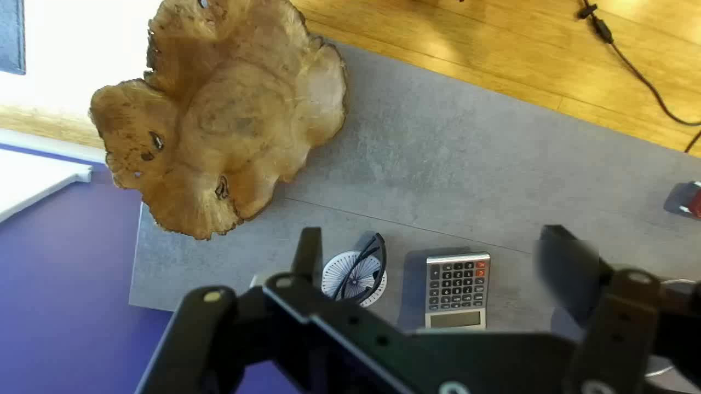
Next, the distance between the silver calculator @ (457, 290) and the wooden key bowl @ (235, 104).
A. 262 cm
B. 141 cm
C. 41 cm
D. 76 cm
C
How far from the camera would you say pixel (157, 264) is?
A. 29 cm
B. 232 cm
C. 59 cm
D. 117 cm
C
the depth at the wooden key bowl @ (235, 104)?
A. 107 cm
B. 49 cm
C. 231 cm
B
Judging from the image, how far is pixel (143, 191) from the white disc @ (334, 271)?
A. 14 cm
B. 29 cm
B
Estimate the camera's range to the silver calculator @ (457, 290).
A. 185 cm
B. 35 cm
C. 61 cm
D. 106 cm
C
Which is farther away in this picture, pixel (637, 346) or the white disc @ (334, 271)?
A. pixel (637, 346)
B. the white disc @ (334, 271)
B
